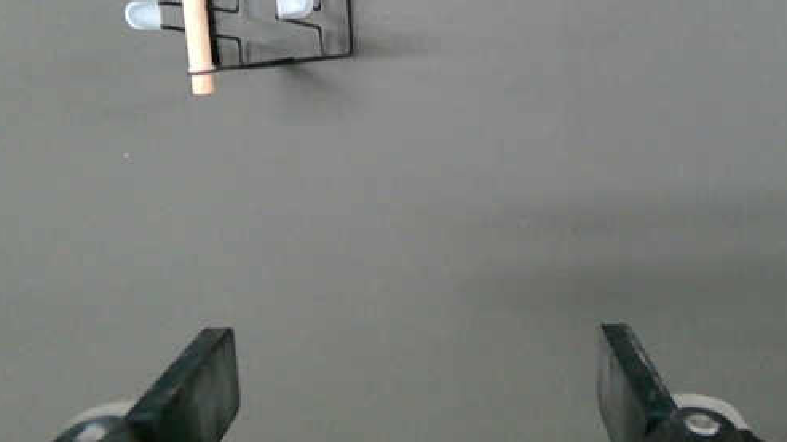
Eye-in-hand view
is the gripper right of the wooden rod handle
Answer in JSON.
Answer: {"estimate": true}
In the gripper frame, how far must I translate up or down so I'm aligned with the wooden rod handle? [centimeters] Answer in JSON. Use signs: + is down.
Answer: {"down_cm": -10.6}
Along the gripper's pointing direction, how far is the fingertip plane from the wooden rod handle? [centimeters] Answer in JSON.
Answer: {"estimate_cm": 22.4}
